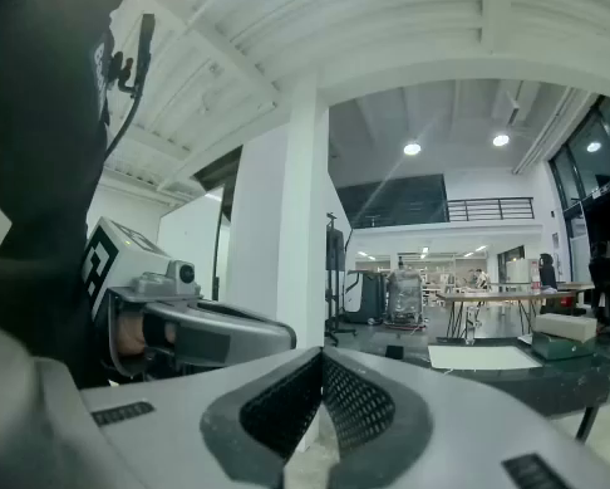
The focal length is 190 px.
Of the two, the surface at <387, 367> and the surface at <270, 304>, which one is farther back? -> The more distant is the surface at <270, 304>.
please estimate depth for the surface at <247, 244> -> It's about 1.74 m away.
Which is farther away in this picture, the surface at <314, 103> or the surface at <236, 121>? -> That's the surface at <236, 121>.
